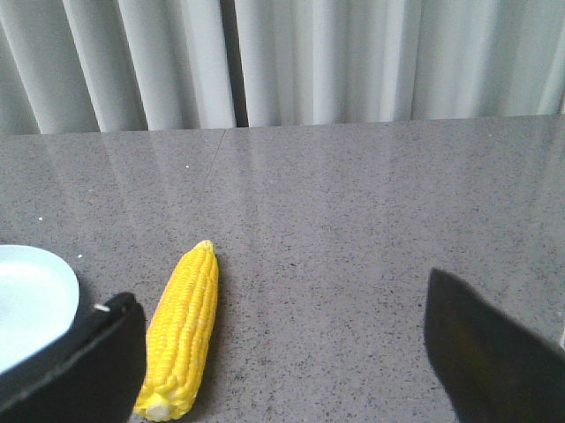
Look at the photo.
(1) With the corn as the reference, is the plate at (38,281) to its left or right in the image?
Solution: left
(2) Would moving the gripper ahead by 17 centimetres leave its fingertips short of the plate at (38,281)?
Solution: yes
